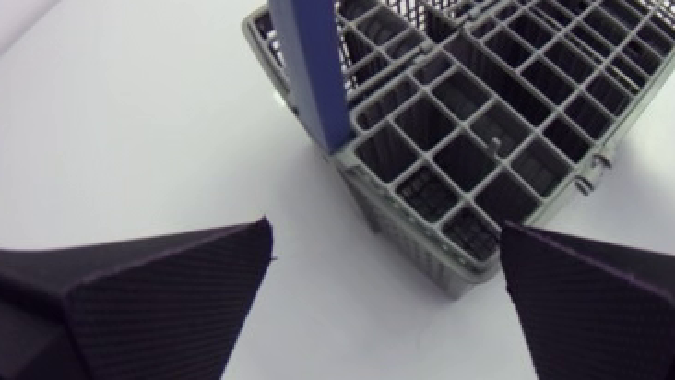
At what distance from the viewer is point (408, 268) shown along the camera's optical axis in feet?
0.796

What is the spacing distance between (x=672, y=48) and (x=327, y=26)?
14.8 centimetres

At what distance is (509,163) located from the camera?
0.132 m

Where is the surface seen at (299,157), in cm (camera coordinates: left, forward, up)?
(2.6, 28.2, 2.1)

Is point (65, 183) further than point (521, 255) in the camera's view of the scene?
Yes

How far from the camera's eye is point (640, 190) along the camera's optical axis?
22.3 cm

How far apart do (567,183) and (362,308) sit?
5.93 inches

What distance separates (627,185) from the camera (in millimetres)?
227

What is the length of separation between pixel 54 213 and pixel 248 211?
0.199 meters

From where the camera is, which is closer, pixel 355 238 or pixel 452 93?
pixel 452 93

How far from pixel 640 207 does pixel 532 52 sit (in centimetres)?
15.6

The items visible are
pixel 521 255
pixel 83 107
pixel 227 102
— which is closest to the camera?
pixel 521 255

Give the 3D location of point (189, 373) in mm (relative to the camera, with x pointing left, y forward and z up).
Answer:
(30, 73, -36)

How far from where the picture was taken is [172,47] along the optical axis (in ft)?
1.139

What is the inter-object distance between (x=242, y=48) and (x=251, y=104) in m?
0.058

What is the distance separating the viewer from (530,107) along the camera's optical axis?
0.482 feet

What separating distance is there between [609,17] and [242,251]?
16.9 centimetres

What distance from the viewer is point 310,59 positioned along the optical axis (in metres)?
0.111

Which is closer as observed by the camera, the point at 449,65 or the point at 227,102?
the point at 449,65

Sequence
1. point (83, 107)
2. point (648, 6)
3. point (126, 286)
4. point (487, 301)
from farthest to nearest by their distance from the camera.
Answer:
point (83, 107) → point (487, 301) → point (648, 6) → point (126, 286)

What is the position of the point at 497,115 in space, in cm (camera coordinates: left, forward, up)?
(-5.8, 14.2, 2.6)

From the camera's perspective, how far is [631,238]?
0.216 metres

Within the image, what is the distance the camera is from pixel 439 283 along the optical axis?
22.3 cm
